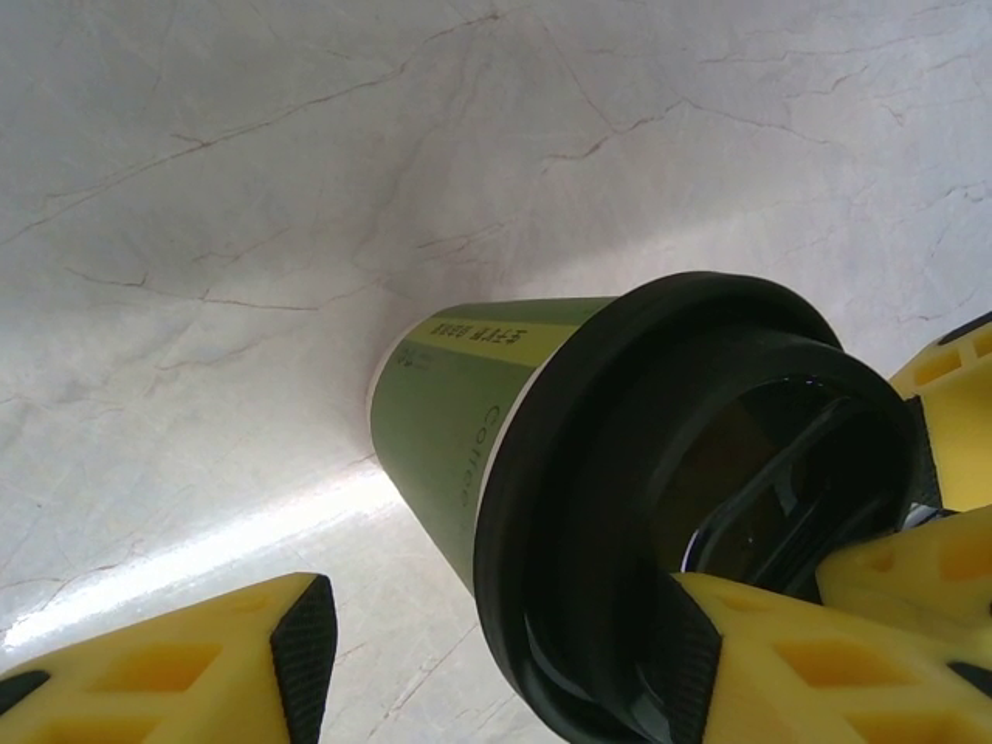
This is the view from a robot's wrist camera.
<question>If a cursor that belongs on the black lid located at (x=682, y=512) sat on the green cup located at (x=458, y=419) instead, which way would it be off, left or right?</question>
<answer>Left.</answer>
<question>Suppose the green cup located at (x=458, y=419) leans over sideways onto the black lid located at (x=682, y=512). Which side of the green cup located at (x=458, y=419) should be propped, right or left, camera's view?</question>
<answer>Right.</answer>
